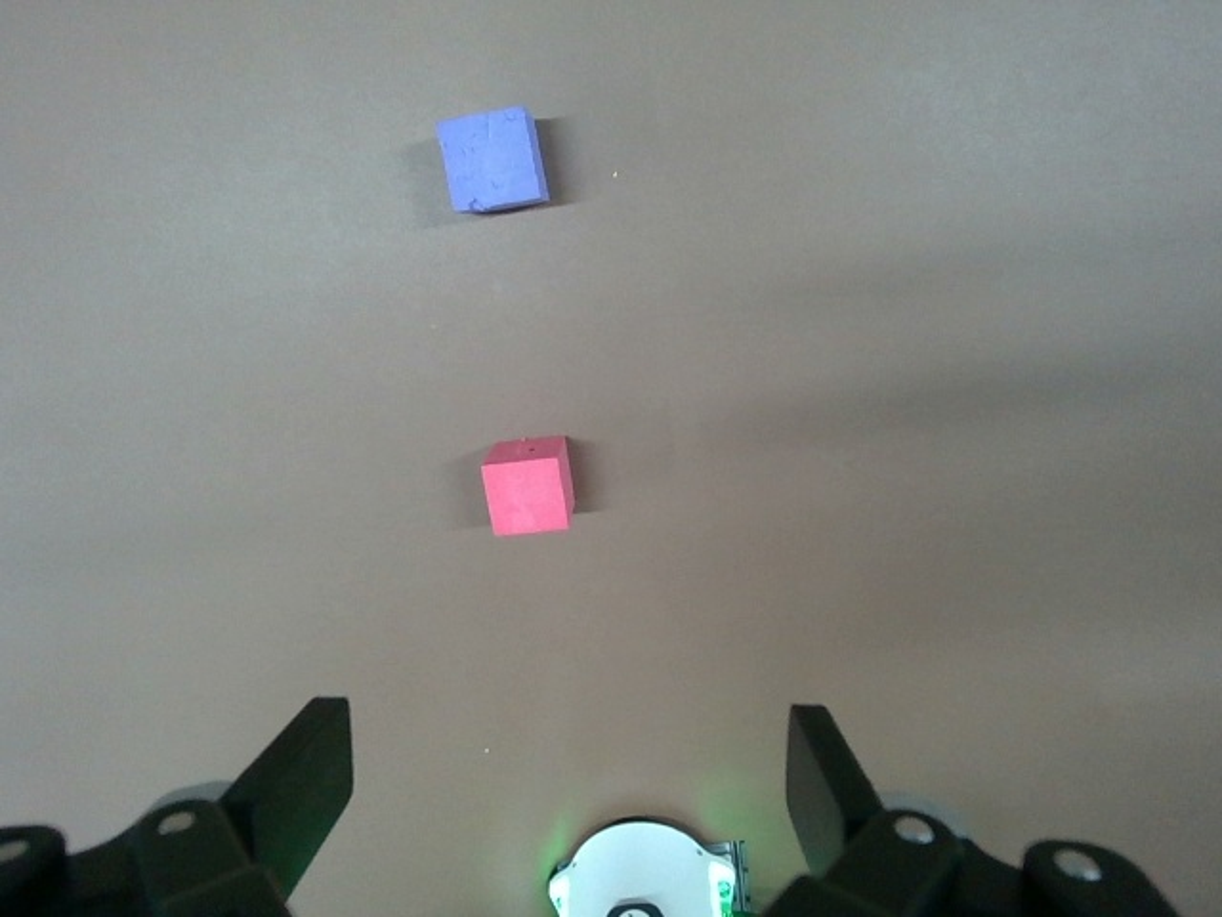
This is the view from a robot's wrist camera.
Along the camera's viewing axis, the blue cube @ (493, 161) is 497mm out.
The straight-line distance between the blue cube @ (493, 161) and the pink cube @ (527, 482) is 229mm.
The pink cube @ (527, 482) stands 59mm high.
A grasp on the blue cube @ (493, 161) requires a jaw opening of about 63mm.
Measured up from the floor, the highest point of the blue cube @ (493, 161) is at 58mm.
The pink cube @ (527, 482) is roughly 64mm across.
